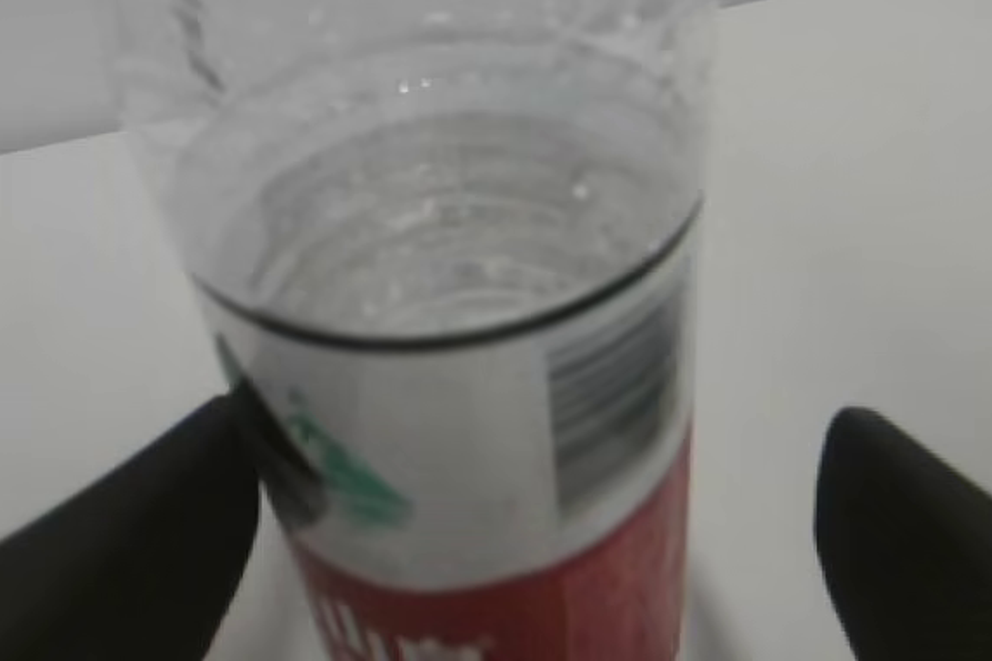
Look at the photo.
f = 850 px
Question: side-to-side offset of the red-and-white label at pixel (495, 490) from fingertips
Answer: 0.006 m left.

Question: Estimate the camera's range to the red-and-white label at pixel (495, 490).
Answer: Roughly 0.086 m.

